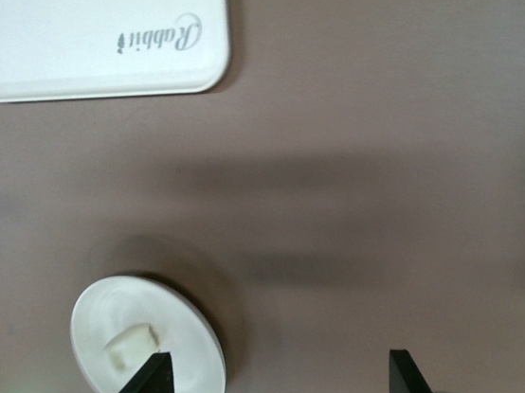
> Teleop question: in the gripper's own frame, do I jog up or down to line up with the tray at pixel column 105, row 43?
Move up.
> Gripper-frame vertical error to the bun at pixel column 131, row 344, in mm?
Move the gripper 111mm down.
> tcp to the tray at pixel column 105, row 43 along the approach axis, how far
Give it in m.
Still 0.188m.
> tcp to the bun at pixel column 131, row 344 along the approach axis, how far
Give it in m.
Still 0.254m.
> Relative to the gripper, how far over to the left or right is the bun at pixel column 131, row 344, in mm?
Probably 191mm left.
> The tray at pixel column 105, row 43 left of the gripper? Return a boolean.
true
